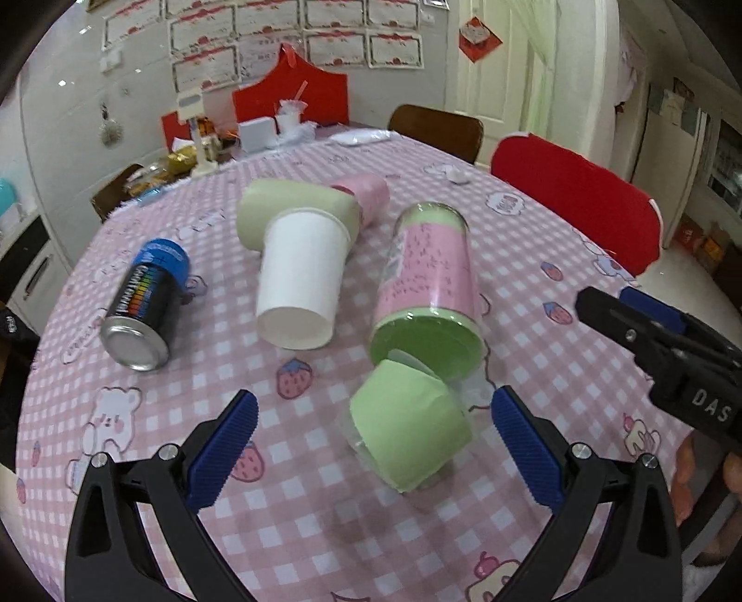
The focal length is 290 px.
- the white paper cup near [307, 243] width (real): 2.2 inches
